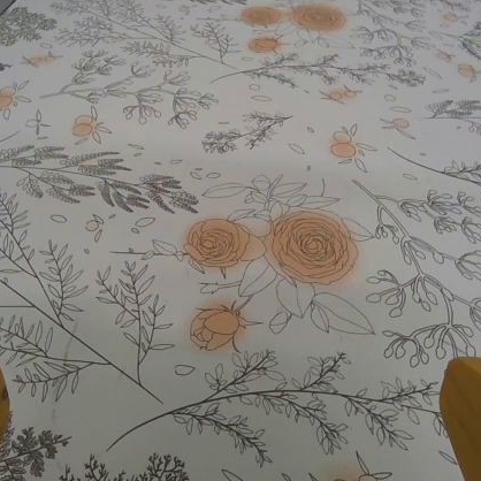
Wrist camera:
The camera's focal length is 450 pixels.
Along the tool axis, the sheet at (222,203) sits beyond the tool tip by 126 mm.
